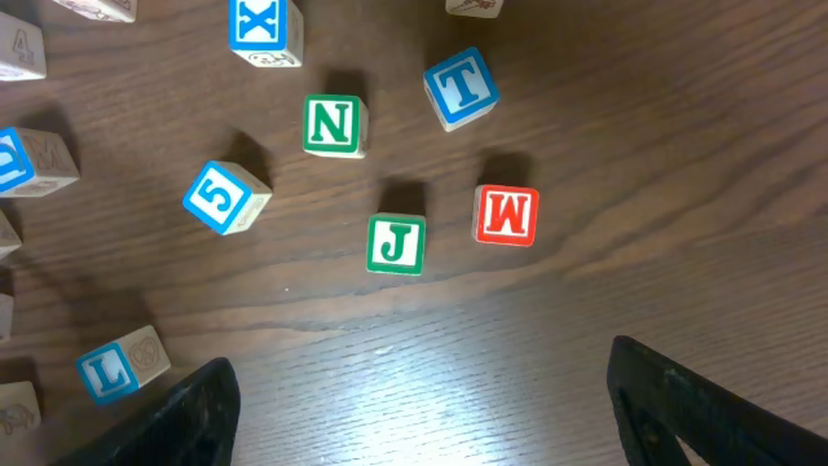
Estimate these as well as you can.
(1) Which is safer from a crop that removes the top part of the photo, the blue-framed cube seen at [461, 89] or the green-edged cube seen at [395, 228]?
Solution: the green-edged cube
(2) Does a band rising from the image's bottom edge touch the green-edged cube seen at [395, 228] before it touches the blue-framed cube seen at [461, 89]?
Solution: yes
